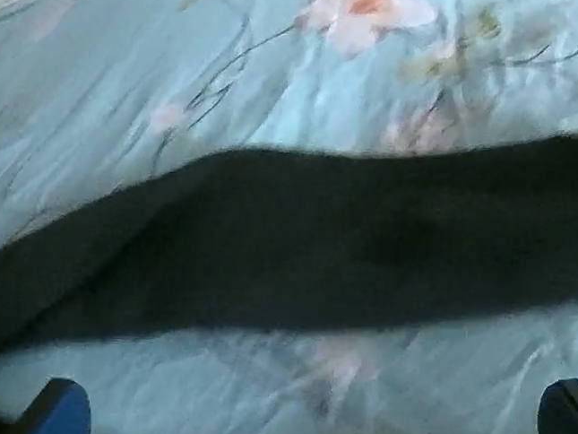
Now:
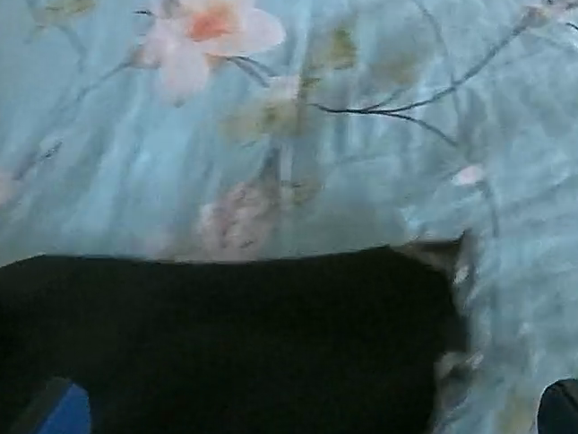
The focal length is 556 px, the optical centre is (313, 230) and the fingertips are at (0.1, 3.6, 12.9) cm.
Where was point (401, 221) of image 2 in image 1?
[560, 127]
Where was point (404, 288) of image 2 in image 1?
out of view
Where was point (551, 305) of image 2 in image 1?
out of view
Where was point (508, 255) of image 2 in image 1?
out of view
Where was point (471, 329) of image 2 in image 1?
out of view
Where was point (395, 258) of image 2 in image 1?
[571, 141]
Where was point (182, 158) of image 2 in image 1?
[361, 94]
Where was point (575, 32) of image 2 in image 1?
out of view
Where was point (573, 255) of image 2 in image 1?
out of view
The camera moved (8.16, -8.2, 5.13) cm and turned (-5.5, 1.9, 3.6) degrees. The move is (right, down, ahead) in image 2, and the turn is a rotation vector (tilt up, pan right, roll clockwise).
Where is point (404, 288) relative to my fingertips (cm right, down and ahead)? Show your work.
Match in image 1: out of view, so can't triangulate
Depth ≈ 17.4 cm
Right of the camera = (x − centre x) × depth / focal length = (404 − 313) × 17.4 / 556 = 2.8 cm
Down from the camera = (y − centre y) × depth / focal length = (288 − 230) × 17.4 / 556 = 1.8 cm
Offset = (right, down, depth) − fingertips = (2.8, 1.8, 17.4) − (0.1, 3.6, 12.9) = (2.7, -1.8, 4.5) cm
Between the fingers? no
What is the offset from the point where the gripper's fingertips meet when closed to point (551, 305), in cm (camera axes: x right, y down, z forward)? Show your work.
Match in image 1: out of view, so can't triangulate
Depth ≈ 16.5 cm
Right of the camera ≈ 7.6 cm
Down from the camera ≈ 2.4 cm
Offset = (right, down, depth) − fingertips = (7.6, 2.4, 16.5) − (0.1, 3.6, 12.9) = (7.5, -1.2, 3.6) cm
Between the fingers? no
